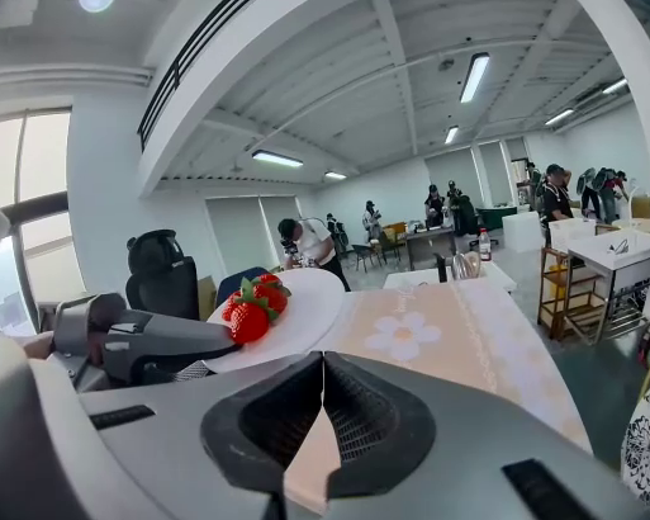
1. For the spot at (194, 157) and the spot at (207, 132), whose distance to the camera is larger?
the spot at (194, 157)
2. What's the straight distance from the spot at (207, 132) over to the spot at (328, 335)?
approx. 9.6 feet
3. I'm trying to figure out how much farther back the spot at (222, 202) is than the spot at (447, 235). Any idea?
approx. 2.7 feet
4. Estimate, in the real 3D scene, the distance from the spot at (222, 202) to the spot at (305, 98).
approx. 9.1 feet
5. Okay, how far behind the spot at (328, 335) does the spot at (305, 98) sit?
approx. 4.9 feet
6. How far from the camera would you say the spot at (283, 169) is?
approx. 13.6 feet
